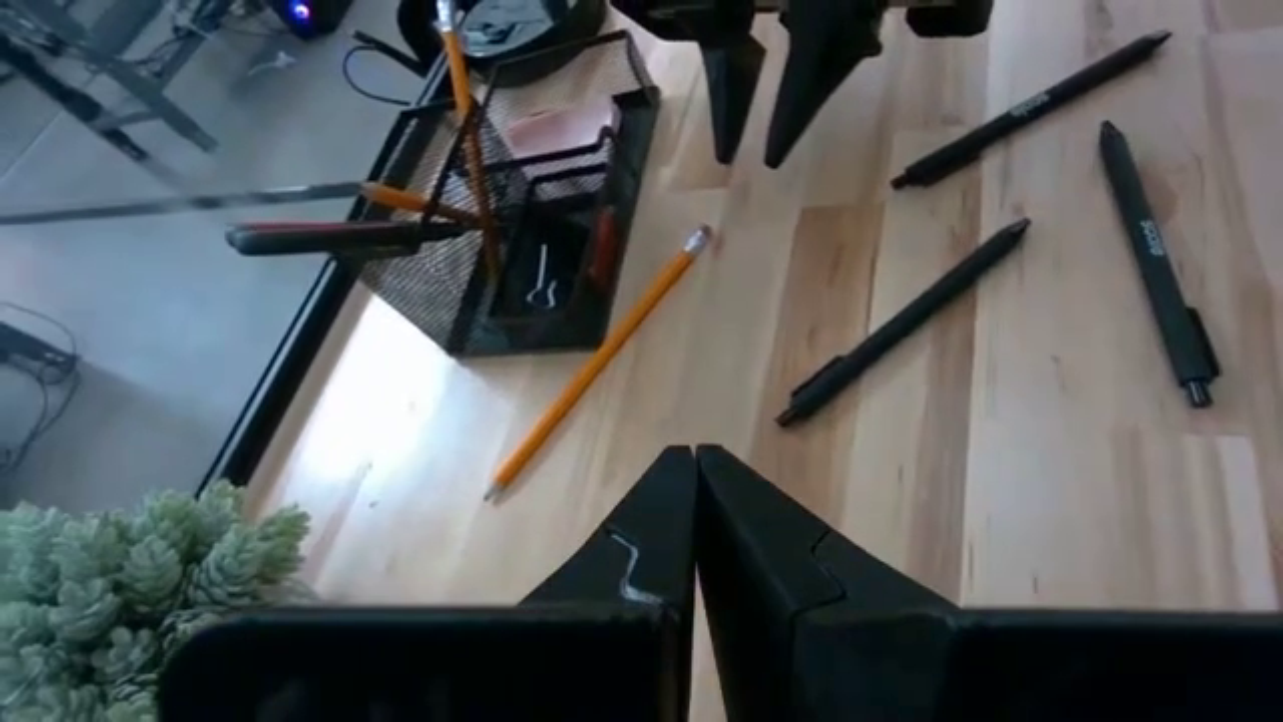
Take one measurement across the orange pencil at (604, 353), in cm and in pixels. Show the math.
Real size ≈ 18.7 cm
Edges: (486, 498), (707, 229)
Size in pixels = √((707 - 486)² + (498 - 229)²) = 348 px
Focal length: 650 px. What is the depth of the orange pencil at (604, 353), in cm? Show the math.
Depth = focal length × real size / size in pixels = 650 × 18.7 / 348 = 34.9 cm
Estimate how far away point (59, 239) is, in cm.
305.2
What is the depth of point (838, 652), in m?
0.050
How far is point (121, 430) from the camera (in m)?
2.097
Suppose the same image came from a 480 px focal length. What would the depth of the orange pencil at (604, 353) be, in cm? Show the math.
Depth = focal length × real size / size in pixels = 480 × 18.7 / 348 = 25.8 cm
